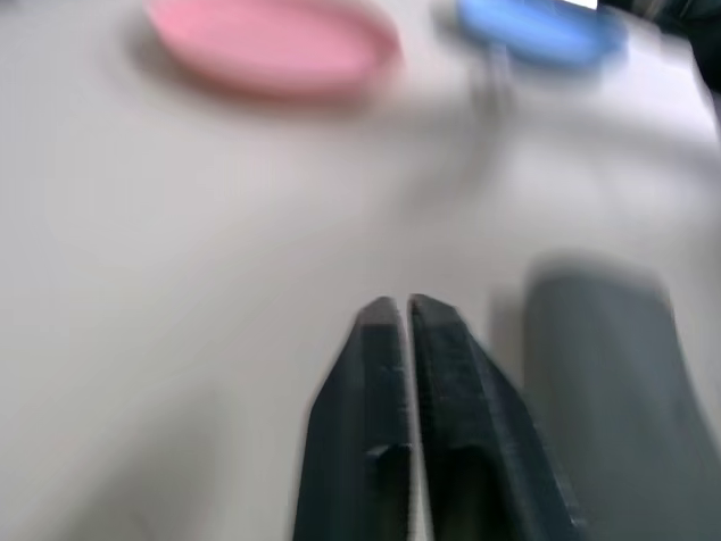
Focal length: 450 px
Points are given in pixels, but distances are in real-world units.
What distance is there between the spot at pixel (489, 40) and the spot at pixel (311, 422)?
About 18.4 inches.

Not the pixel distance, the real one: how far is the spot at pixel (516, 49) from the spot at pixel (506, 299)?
About 12.8 inches.

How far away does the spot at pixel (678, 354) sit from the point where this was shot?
About 7.6 inches.

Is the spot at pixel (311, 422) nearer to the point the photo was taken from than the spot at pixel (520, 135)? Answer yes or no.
Yes.

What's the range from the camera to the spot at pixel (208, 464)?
About 5.3 inches.

